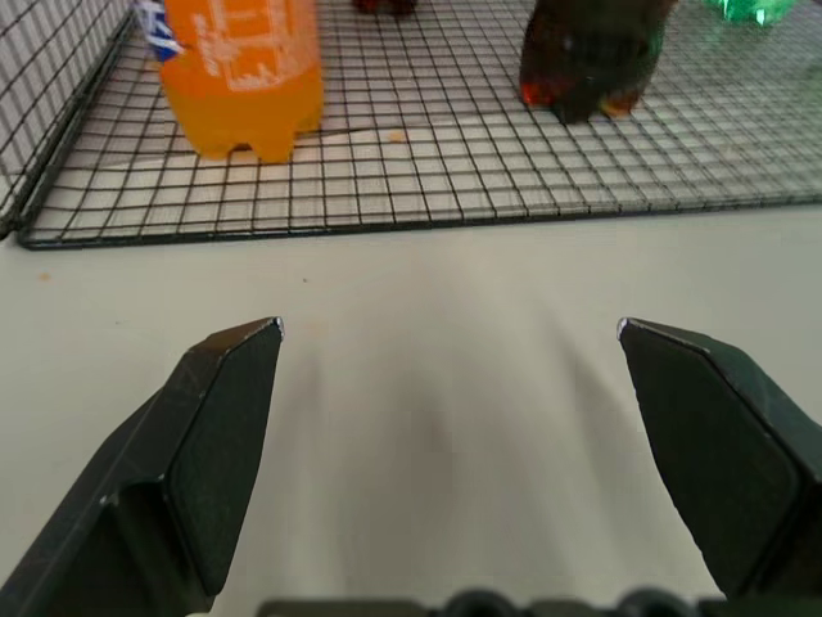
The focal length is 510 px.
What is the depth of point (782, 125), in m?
0.260
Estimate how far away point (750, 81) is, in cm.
29.0
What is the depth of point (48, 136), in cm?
21.8
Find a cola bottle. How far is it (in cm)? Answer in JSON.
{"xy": [588, 50], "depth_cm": 20.5}
